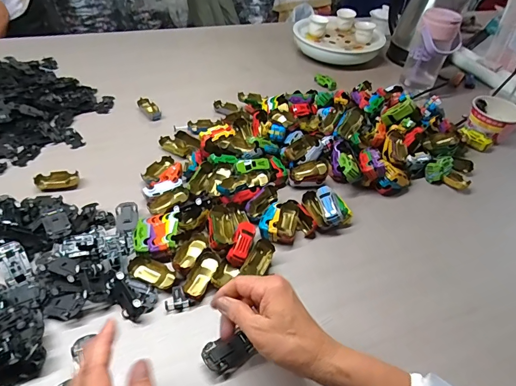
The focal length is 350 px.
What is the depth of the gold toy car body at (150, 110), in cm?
74.0
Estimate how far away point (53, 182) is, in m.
0.57
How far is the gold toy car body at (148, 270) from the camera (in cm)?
46.3
